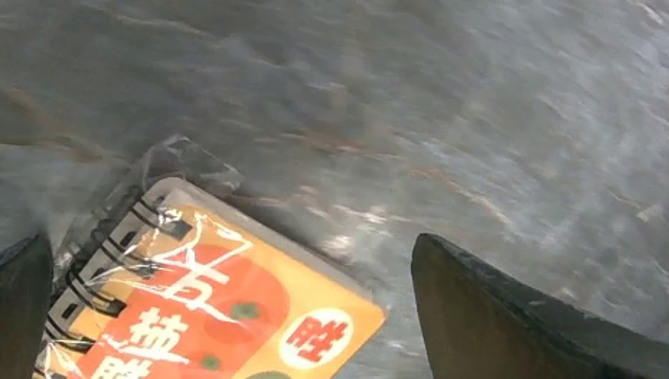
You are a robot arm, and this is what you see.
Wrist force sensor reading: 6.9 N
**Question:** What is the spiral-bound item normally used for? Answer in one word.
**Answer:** Writing

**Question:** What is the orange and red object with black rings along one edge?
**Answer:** It is a small spiral-bound notebook in a clear plastic wrapper.

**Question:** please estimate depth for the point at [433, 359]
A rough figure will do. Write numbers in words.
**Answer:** Five inches

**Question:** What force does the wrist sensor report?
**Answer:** 6.9 N

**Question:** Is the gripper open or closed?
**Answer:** The gripper is open.

